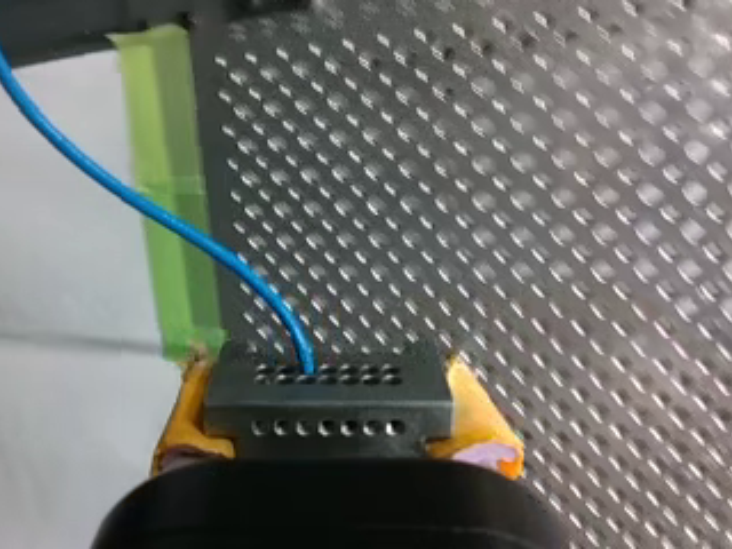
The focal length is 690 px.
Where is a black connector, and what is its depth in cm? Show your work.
Pixel: (332, 412)
Edges: (206, 402), (451, 399)
Size in pixels = √((451 - 206)² + (402 - 399)²) = 245 px
Real size ≈ 3.9 cm
Depth = focal length · real size / size in pixels = 690 · 3.9 / 245 = 11.0 cm
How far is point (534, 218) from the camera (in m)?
0.36
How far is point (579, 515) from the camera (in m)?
0.40
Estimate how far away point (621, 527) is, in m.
0.40
